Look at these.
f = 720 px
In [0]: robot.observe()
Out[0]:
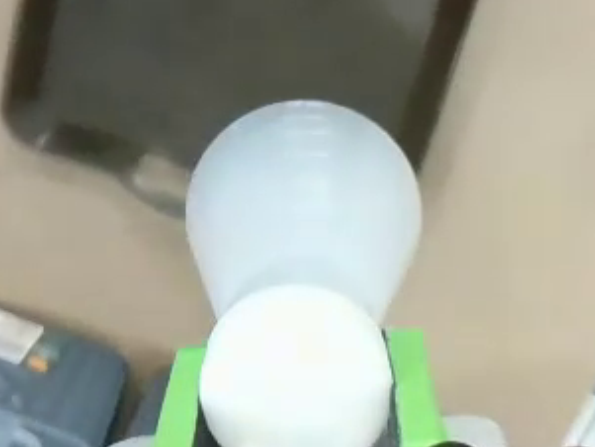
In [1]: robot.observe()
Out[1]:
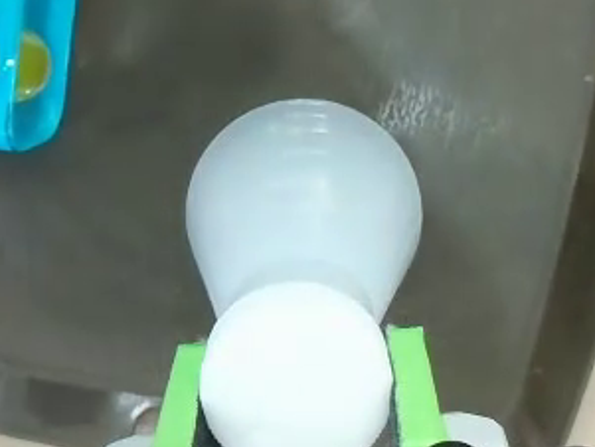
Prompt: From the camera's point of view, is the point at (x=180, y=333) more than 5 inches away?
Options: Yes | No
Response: Yes

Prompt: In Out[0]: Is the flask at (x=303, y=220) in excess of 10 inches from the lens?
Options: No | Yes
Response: No

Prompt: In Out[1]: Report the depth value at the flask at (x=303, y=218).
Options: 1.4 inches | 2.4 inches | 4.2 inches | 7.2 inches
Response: 7.2 inches

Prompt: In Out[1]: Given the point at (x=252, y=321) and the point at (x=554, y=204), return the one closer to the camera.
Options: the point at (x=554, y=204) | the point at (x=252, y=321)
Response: the point at (x=252, y=321)

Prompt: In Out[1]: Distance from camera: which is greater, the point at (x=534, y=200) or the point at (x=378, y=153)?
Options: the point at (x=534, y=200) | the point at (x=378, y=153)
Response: the point at (x=534, y=200)

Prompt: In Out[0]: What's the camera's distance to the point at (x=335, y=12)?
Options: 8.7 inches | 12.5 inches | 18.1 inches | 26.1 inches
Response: 18.1 inches

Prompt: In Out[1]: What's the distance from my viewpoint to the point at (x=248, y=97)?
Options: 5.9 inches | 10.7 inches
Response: 10.7 inches

